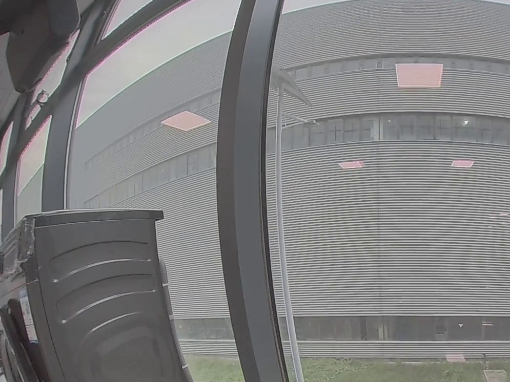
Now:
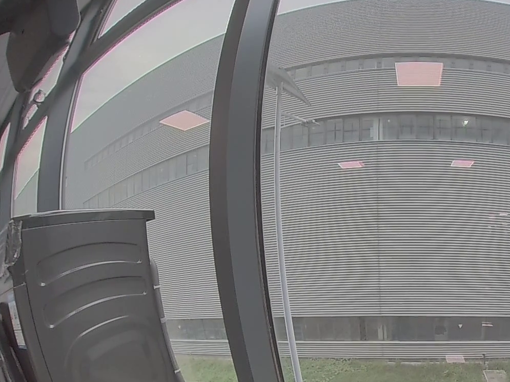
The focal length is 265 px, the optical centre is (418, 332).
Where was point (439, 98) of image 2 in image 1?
[439, 98]
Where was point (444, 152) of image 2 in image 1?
[444, 152]
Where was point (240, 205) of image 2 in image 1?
[245, 205]
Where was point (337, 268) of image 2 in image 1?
[340, 266]
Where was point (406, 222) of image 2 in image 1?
[407, 222]
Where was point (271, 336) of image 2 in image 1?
[276, 334]
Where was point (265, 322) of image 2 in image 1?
[270, 321]
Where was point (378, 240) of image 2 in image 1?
[380, 240]
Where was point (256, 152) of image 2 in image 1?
[259, 153]
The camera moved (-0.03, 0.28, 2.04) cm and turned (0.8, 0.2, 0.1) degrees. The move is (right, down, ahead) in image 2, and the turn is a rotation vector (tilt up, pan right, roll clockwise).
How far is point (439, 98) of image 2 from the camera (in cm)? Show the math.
Match in image 1: (439, 98)
Lens distortion: too large to triangulate
Depth ≈ 63.7 cm
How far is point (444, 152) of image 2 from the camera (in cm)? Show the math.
Match in image 1: (444, 152)
Lens distortion: too large to triangulate
Depth ≈ 69.6 cm
